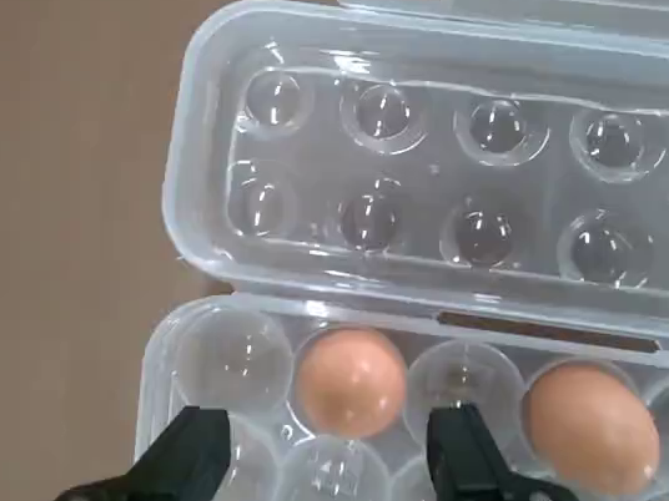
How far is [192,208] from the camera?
0.194 metres

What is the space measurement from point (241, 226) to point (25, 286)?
11.2 cm

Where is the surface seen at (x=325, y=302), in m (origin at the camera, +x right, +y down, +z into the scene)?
(-0.003, 0.020, 0.189)

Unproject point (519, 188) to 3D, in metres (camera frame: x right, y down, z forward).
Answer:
(0.075, -0.025, 0.193)

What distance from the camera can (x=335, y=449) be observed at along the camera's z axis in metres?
0.203

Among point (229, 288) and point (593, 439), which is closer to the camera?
point (593, 439)

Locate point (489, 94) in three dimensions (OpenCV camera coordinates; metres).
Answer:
(0.063, -0.064, 0.195)

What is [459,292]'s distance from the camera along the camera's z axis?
7.47 inches

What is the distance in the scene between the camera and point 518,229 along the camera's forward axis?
0.192 m

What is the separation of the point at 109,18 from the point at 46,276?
0.119m

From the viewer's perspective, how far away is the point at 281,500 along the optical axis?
206 mm

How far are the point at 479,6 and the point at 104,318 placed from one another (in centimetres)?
21.0

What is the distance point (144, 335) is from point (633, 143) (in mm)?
228

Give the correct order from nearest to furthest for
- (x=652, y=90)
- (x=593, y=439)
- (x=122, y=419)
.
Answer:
(x=593, y=439)
(x=652, y=90)
(x=122, y=419)

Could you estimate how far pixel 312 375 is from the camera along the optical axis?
7.08 inches

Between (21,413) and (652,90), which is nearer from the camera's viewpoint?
(652,90)

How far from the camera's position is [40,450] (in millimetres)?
239

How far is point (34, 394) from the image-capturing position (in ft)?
0.777

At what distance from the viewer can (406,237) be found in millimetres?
198

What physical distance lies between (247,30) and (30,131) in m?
0.111

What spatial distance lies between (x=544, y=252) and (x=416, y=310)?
0.195ft

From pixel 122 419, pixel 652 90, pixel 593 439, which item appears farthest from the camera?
pixel 122 419

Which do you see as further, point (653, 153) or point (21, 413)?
point (21, 413)
